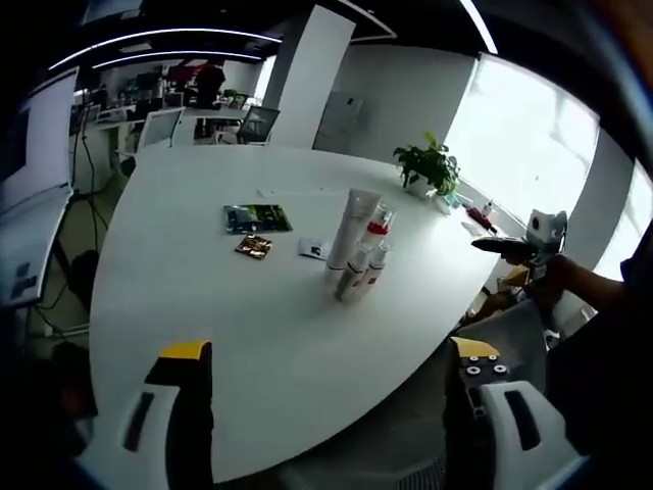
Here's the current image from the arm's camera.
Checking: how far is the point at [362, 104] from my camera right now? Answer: Approx. 113 inches.
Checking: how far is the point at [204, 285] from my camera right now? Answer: Approx. 12 inches.
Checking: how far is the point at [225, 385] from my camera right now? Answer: Approx. 8 inches.
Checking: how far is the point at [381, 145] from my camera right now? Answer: Approx. 112 inches.
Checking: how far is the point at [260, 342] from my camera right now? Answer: Approx. 11 inches.
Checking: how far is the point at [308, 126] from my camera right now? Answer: Approx. 109 inches.
